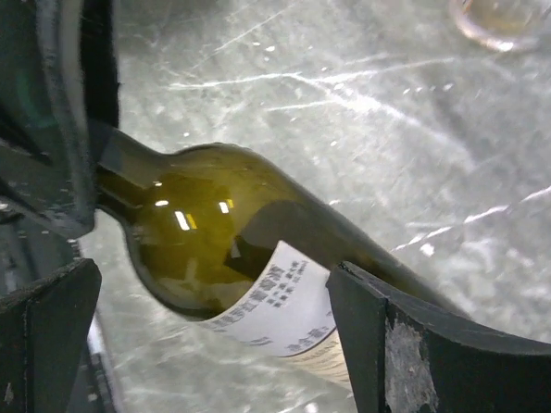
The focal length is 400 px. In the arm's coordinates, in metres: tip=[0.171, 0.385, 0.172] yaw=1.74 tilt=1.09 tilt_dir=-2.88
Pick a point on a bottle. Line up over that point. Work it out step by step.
Bottle: pixel (239, 243)
Spot straight below the gripper: (213, 270)
Offset right in the image: about 0.012 m
Offset up in the image: about 0.008 m
Image right, in the arm's axes = (cos(yaw), sin(yaw)) = (cos(1.74), sin(1.74)) = (-0.168, 0.986)
Image up, in the arm's axes = (-sin(yaw), cos(yaw)) = (-0.986, -0.168)
Move = offset right * image right + offset up * image up = 0.012 * (-0.168, 0.986) + 0.008 * (-0.986, -0.168) = (-0.010, 0.010) m
Goal = tip + move = (0.171, 0.385) + (-0.010, 0.010) = (0.161, 0.395) m
Length of the move = sqrt((-0.010)^2 + 0.010^2) = 0.014 m
Lined up already (within 0.02 m)? 0.014 < 0.02, so yes
